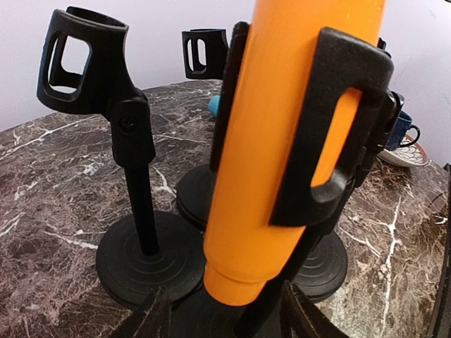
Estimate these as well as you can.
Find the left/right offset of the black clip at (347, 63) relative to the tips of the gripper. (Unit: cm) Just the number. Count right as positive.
2.2
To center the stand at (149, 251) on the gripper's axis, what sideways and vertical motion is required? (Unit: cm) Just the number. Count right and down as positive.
-6.4, 5.8
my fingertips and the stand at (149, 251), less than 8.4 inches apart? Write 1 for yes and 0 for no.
1
